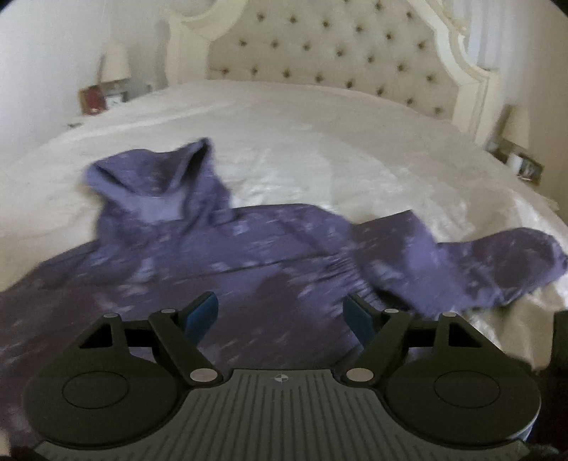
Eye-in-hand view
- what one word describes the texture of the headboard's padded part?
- tufted
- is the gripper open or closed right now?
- it's open, with a gap between the two fingers.
- Which is the closer of the two, the spot at pixel x=440, y=271 or the headboard seen at x=337, y=46?
- the spot at pixel x=440, y=271
- What's the camera depth reading for the white bed seen at x=319, y=117? Answer in inches. Round it. Spell it out.
- thirty inches
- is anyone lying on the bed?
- no, nobody's there
